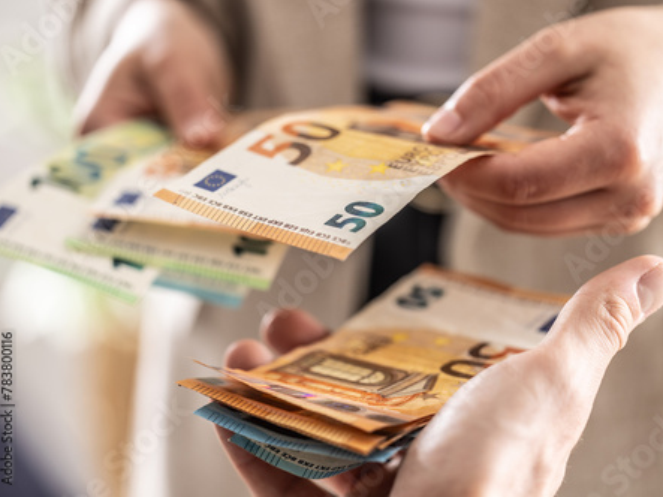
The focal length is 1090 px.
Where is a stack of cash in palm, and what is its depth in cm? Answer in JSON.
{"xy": [374, 372], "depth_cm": 32.8}
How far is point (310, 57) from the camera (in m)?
0.419
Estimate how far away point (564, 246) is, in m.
0.411
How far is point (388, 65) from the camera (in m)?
0.434
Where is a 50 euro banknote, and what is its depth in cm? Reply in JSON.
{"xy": [324, 174], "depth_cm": 31.8}
